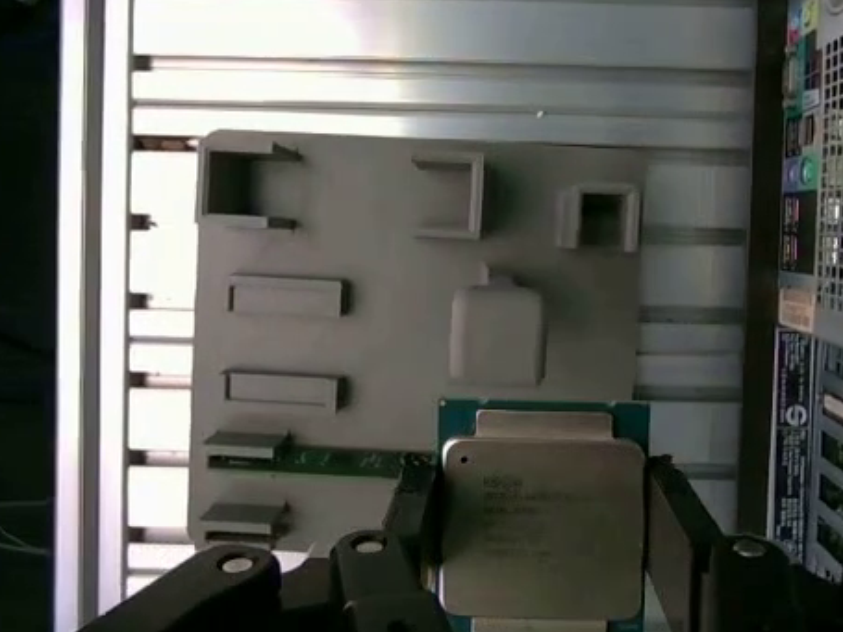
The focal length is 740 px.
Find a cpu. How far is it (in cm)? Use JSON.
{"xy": [541, 527], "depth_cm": 15.1}
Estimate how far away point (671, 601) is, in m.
0.128
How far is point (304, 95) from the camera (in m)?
0.365
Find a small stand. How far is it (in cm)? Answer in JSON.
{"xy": [497, 330], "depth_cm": 22.1}
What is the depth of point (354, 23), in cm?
36.4
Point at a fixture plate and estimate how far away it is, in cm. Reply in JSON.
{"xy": [356, 269], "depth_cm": 35.9}
